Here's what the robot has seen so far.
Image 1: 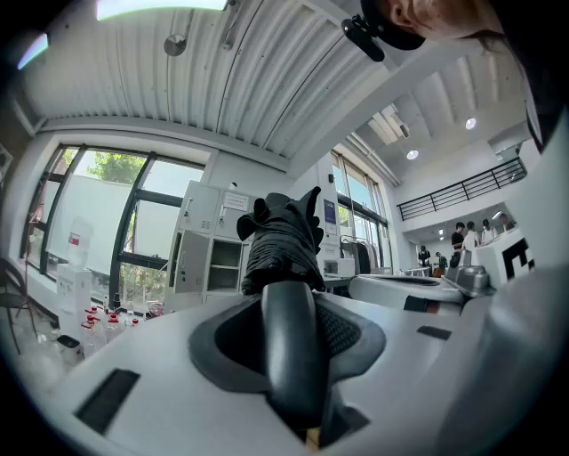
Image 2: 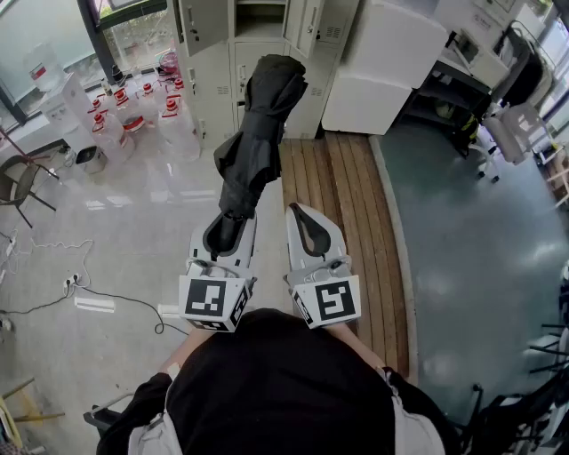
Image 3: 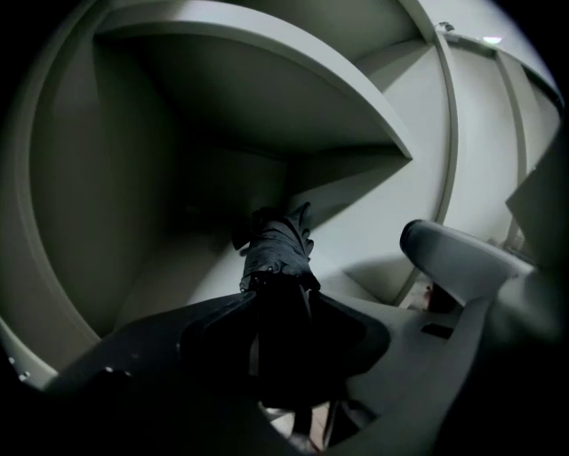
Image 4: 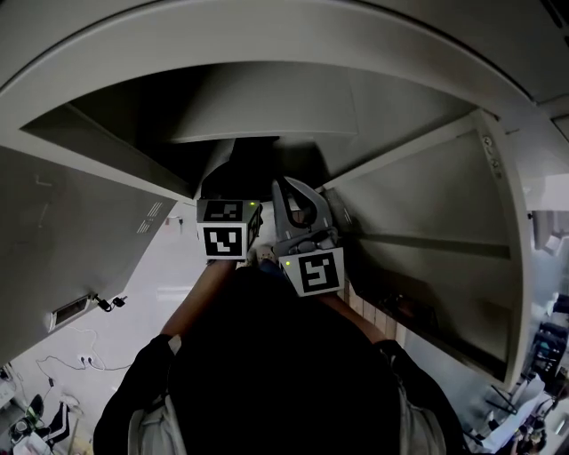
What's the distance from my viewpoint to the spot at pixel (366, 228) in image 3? 0.6 ft
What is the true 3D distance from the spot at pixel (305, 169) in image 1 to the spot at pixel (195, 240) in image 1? 5.8 ft
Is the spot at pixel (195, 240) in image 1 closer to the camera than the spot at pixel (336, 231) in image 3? no
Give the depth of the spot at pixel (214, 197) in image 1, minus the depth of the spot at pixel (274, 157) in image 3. 2.4 ft
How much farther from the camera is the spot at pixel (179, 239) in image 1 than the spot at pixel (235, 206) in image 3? 1.7 ft
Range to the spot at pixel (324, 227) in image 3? 0.9 ft
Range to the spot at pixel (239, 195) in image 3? 1.2 ft
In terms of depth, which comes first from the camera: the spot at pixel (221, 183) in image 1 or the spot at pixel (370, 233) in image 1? the spot at pixel (221, 183) in image 1
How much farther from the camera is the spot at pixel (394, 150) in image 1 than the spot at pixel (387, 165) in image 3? 13.0 ft
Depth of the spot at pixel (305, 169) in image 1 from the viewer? 6.4 ft
